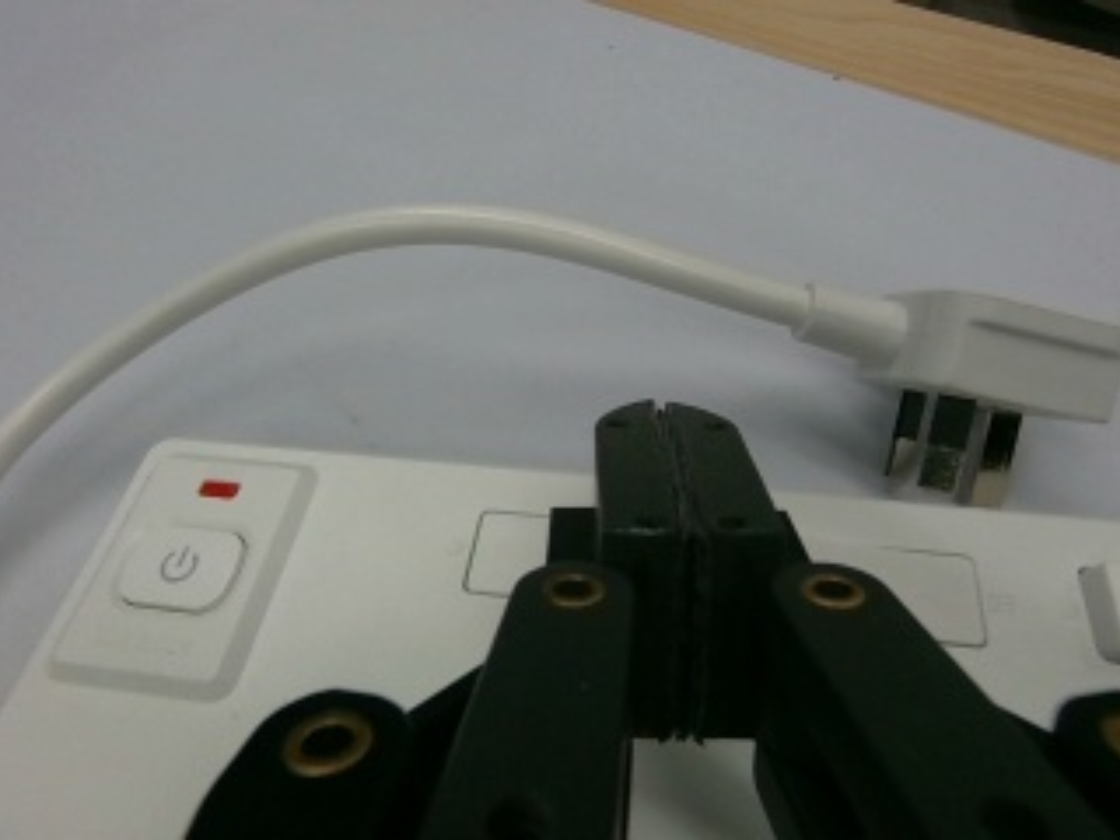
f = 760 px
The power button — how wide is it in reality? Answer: 1.3 cm
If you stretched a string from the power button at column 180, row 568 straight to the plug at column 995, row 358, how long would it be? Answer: 13.1 cm
